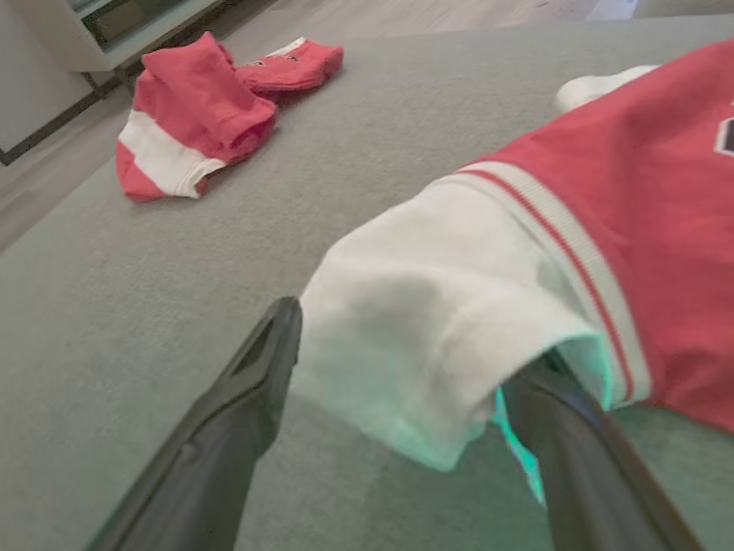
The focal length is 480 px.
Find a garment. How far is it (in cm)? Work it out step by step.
Pixel: (201, 121)
Opposite edges: (163, 49), (258, 146)
Size in pixels = sqrt((258 - 163)**2 + (146 - 49)**2) = 136 px
Physical size ~ 9.2 cm
Distance from the camera = focal length * physical size / size in pixels = 480 * 9.2 / 136 = 32.5 cm
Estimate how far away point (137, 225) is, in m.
0.342
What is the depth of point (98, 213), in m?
0.384
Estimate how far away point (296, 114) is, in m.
0.371
